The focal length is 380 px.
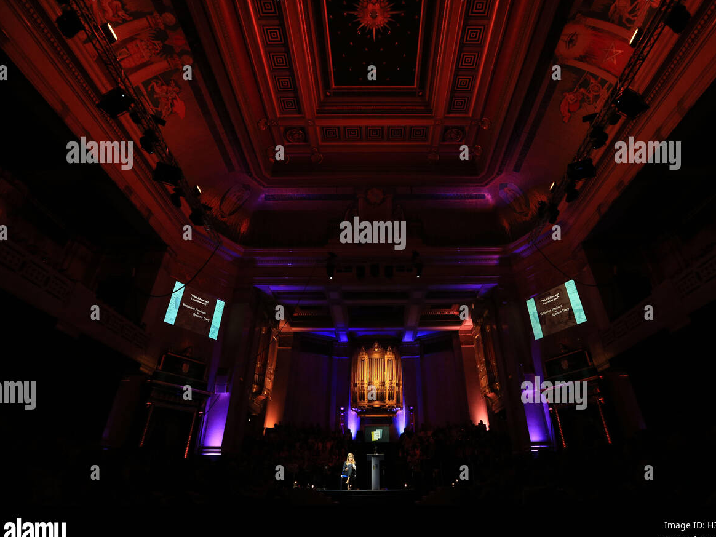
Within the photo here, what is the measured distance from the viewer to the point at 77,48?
9.15 m

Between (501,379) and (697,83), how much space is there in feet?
37.3

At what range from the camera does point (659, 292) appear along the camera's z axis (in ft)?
31.2

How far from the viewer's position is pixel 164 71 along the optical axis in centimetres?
1162

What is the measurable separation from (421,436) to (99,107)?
1534 cm

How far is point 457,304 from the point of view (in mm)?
20174

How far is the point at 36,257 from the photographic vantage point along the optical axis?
8864mm

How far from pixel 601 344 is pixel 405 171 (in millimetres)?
10176

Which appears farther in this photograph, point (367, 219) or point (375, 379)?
point (375, 379)

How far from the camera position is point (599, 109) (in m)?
11.0

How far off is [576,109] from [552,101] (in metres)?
0.94

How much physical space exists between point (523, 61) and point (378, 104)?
212 inches

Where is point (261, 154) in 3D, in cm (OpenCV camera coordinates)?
(-402, -475, 1586)

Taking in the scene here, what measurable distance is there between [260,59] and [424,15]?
18.4 ft

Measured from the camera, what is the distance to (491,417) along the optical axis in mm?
18482

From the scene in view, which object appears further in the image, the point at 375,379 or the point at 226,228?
the point at 375,379

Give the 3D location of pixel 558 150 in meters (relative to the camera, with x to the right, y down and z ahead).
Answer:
(7.25, -4.26, 13.28)

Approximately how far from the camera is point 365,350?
74.8ft

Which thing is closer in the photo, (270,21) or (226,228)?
(270,21)

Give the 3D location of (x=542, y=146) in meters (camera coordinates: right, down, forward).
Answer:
(6.95, -4.56, 13.80)

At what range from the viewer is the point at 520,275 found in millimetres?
15953

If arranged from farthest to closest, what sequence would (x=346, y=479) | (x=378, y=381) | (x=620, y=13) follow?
1. (x=378, y=381)
2. (x=346, y=479)
3. (x=620, y=13)
